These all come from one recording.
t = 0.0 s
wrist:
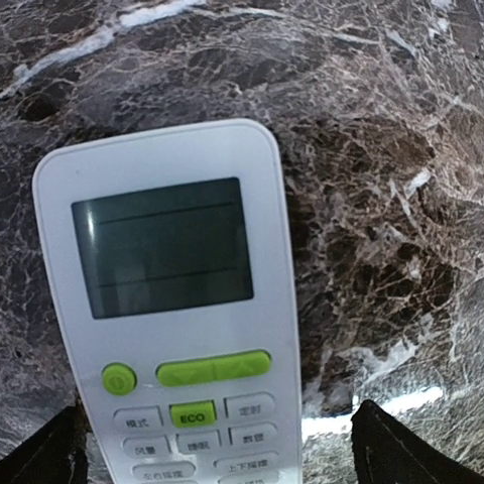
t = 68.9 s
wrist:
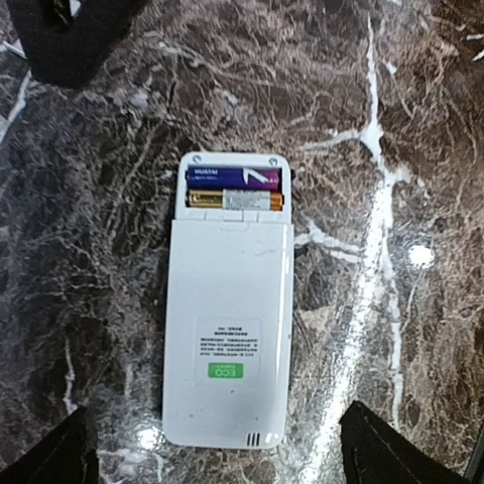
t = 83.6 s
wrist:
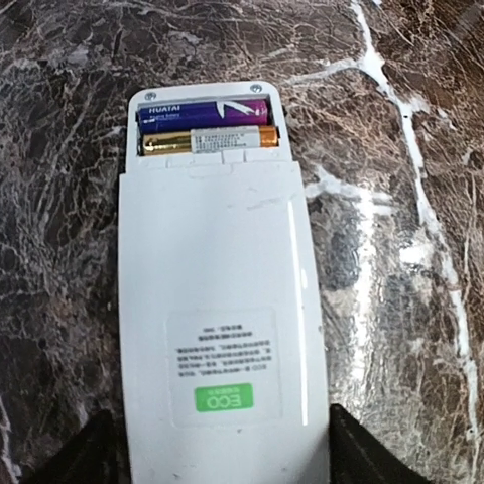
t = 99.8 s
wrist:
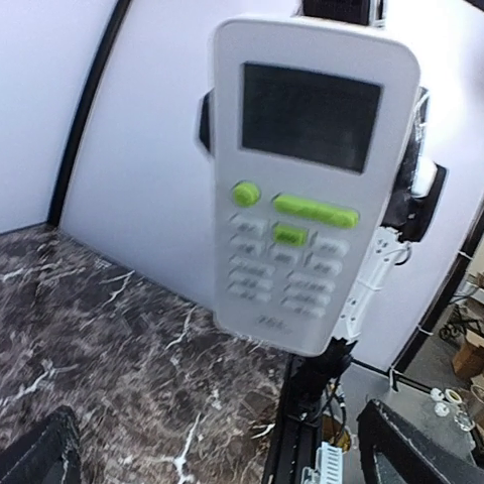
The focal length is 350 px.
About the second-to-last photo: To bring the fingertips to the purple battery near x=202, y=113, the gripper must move 6 millimeters left, 82 millimeters up and 53 millimeters forward.
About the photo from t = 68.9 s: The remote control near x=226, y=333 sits 53 millimeters from the gripper's fingertips.
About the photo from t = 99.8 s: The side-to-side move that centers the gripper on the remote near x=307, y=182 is 24 millimeters right.
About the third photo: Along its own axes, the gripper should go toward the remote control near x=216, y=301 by 1 millimeter left and 37 millimeters up.
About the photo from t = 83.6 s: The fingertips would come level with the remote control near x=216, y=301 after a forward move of 13 millimeters.
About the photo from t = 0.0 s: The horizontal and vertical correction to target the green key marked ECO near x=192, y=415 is 8 millimeters left and 14 millimeters up.
